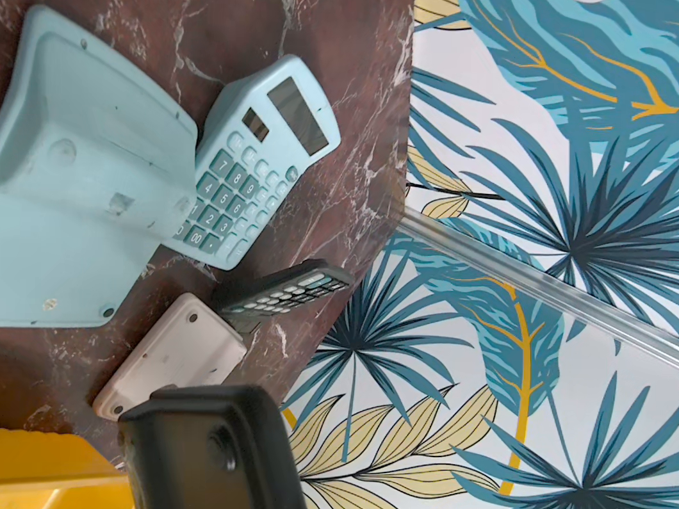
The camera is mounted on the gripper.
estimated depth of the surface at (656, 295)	760 mm
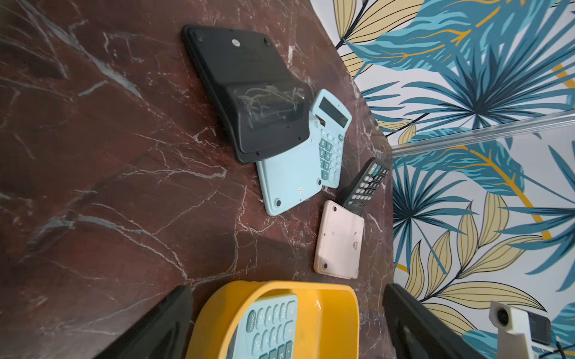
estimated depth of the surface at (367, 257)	522 mm
